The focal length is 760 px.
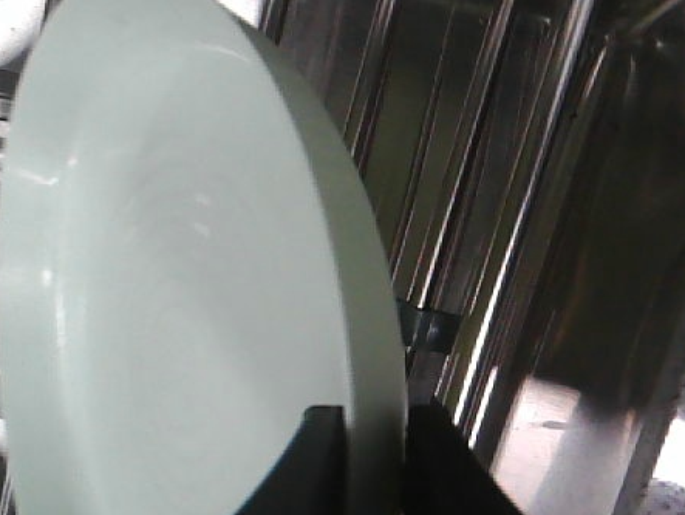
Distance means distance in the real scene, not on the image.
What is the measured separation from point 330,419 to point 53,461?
141mm

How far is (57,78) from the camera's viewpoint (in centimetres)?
18.4

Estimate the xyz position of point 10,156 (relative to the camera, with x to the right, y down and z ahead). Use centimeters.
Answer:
(-8.7, -2.6, 20.8)

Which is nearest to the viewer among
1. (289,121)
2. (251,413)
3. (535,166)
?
(289,121)

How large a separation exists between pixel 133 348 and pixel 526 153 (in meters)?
0.112

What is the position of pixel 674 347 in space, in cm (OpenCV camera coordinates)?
(7.5, 2.0, 17.1)

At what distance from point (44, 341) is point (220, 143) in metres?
0.103

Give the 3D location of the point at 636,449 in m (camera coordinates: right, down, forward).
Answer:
(0.067, 0.044, 0.174)

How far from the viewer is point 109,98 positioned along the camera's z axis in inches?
7.19

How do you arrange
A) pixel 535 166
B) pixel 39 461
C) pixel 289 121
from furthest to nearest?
1. pixel 39 461
2. pixel 535 166
3. pixel 289 121

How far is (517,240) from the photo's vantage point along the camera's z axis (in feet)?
0.654

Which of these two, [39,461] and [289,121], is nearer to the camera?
[289,121]

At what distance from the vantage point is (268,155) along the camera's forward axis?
0.141 metres

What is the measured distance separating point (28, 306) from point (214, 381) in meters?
0.082

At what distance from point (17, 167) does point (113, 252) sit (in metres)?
0.035

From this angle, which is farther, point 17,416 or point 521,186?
point 17,416

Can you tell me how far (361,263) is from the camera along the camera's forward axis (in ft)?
0.359

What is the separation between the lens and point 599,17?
194 mm

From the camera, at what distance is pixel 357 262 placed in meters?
0.109

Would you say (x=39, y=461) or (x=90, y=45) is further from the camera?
(x=39, y=461)

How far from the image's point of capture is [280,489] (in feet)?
0.294

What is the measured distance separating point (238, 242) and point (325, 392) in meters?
0.039

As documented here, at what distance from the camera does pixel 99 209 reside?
205mm
